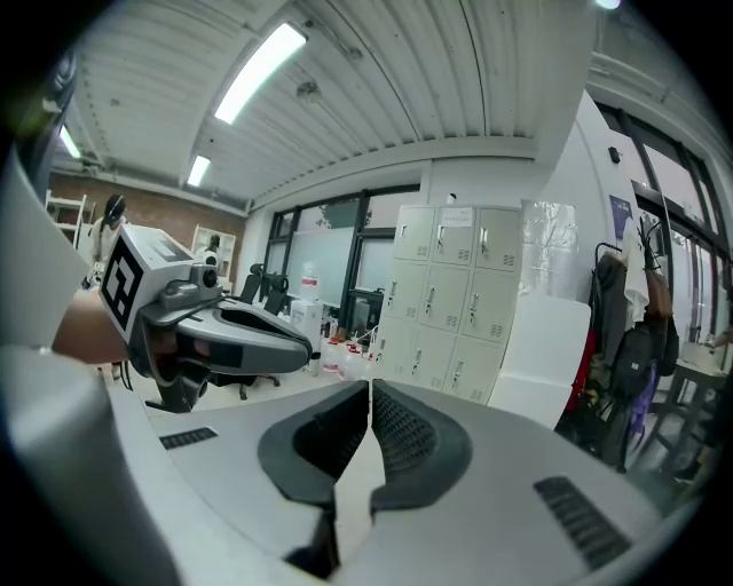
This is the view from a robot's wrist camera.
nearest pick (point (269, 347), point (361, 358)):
point (269, 347)
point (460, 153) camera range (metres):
1.42
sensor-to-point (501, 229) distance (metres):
0.95
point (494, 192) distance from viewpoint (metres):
1.32
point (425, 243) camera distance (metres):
1.22
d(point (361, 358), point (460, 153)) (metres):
2.44
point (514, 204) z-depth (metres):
1.22
